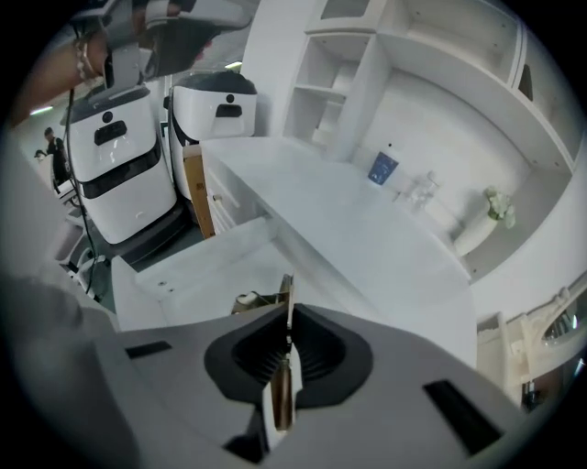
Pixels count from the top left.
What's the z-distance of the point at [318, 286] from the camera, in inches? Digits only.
11.3

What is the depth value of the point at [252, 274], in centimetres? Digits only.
26.7

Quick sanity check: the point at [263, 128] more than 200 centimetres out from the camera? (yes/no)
No

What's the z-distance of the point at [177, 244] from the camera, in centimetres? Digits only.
84.2

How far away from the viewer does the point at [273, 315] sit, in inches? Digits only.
3.4

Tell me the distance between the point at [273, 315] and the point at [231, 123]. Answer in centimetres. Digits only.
103.3

